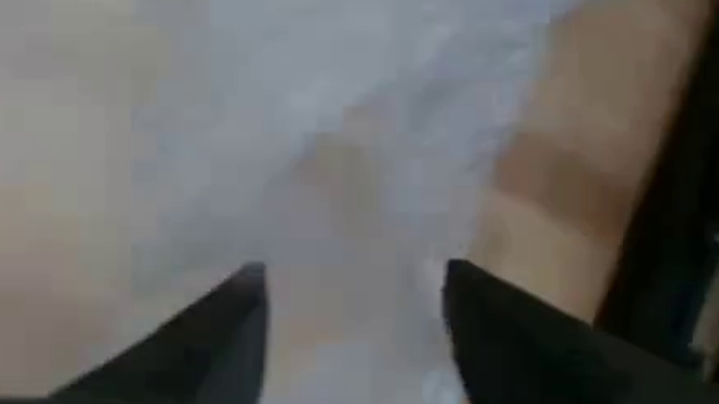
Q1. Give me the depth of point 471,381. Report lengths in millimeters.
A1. Approximately 95 millimeters.

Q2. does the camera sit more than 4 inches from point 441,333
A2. yes

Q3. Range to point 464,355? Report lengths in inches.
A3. Maybe 3.9 inches.

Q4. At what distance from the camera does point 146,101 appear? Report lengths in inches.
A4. 5.8 inches from the camera.

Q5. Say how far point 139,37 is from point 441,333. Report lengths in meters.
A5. Best guess: 0.123 meters.

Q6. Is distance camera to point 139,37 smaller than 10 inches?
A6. yes

